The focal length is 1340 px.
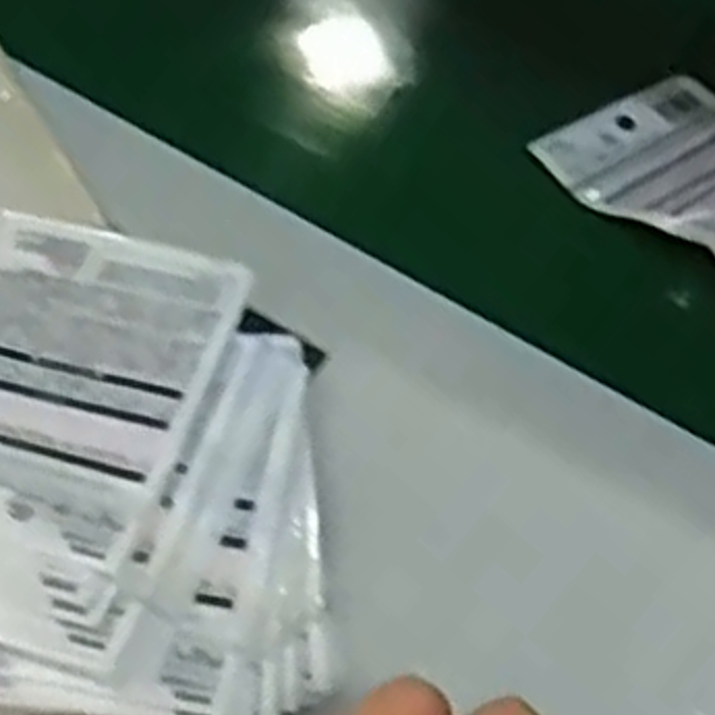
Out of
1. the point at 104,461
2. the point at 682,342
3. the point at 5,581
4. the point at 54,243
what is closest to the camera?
the point at 5,581

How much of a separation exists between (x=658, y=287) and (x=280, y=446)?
19.2 centimetres

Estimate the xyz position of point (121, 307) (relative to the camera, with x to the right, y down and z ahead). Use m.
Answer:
(-0.083, -0.017, 0.468)

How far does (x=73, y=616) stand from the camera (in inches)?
14.94

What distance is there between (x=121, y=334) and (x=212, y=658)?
12.6 cm

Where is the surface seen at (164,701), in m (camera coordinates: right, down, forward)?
(-0.054, 0.096, 0.371)

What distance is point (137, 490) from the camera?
41.2cm

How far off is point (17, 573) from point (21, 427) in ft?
0.204

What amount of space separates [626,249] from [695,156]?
6.5 cm

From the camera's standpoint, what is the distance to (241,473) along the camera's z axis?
43.2 centimetres

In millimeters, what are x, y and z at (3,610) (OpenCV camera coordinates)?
(-102, 73, 378)

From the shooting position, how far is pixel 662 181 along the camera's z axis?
0.584 m

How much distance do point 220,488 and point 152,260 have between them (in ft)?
0.326

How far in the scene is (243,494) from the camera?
0.428m

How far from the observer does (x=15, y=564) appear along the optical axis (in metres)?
0.385

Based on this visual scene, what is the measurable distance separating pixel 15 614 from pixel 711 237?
1.018 ft

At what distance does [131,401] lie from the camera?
1.444ft

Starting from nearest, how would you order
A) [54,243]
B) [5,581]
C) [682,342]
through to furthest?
1. [5,581]
2. [54,243]
3. [682,342]

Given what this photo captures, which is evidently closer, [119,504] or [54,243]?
[119,504]

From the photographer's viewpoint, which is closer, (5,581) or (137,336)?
(5,581)

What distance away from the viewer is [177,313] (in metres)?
0.469

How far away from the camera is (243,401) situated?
1.478ft
